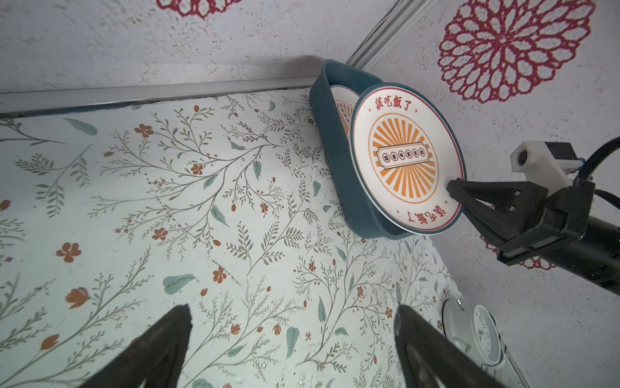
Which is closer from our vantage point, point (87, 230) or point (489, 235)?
point (87, 230)

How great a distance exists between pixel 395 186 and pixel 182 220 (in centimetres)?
25.8

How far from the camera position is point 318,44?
1.542 feet

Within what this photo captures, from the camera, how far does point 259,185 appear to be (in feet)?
1.091

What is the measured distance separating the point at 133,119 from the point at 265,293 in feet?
0.875

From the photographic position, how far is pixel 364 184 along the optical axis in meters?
0.237

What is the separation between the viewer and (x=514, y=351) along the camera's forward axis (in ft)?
2.028

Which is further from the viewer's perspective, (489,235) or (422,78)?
(422,78)

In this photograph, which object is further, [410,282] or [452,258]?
[452,258]

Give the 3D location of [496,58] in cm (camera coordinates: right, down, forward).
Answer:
(36.5, -25.0, 46.3)

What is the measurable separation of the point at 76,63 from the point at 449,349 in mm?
396

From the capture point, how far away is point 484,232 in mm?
279

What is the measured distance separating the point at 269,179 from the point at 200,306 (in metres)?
0.188

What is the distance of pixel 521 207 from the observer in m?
0.256

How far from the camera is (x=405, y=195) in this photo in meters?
0.270

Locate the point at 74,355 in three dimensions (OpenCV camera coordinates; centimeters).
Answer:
(-20.0, 12.9, 16.8)

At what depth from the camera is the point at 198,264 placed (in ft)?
0.809
